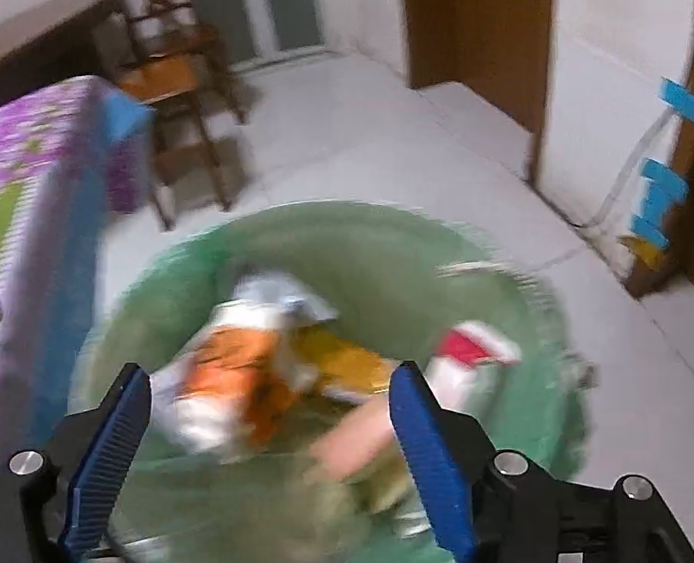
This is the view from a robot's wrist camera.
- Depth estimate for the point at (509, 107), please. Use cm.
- 163.5 cm.
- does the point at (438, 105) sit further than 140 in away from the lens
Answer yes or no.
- No.
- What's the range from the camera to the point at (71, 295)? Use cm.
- 33.0 cm.
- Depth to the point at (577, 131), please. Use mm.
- 1077 mm.
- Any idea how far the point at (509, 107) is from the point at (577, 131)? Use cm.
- 62.2 cm.
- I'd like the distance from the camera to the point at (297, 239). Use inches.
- 11.5 in.
